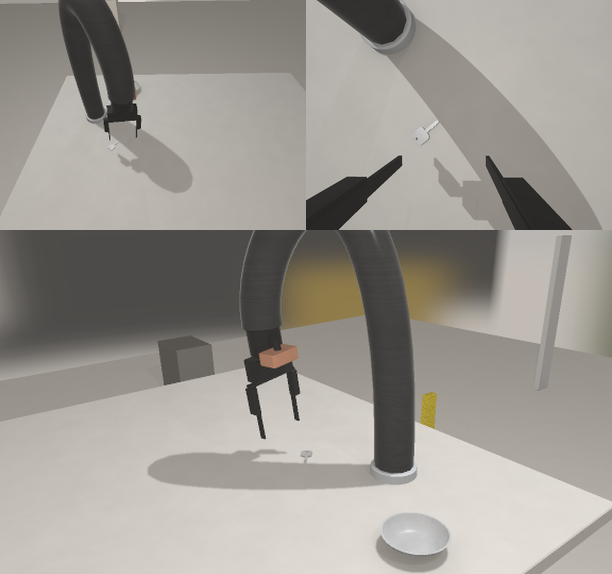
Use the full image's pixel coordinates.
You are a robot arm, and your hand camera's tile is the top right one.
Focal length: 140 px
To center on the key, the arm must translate left.
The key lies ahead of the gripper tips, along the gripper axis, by 74 mm.
